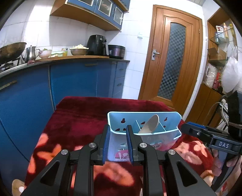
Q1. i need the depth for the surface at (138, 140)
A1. From the lens, the surface at (138, 140) is about 3.5 inches away.

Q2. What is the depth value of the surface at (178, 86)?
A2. Seen from the camera, the surface at (178, 86) lies at a depth of 47.9 inches.

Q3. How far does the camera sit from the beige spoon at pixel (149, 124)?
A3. From the lens, the beige spoon at pixel (149, 124) is about 6.2 inches away.

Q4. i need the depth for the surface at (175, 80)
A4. In camera coordinates, the surface at (175, 80) has a depth of 48.0 inches.

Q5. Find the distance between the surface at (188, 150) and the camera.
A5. In camera coordinates, the surface at (188, 150) has a depth of 8.5 inches.

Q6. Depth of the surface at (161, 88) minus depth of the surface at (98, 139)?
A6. The additional distance from the camera to the surface at (161, 88), beyond the surface at (98, 139), is 50.1 inches.

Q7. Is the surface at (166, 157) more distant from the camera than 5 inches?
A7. No.

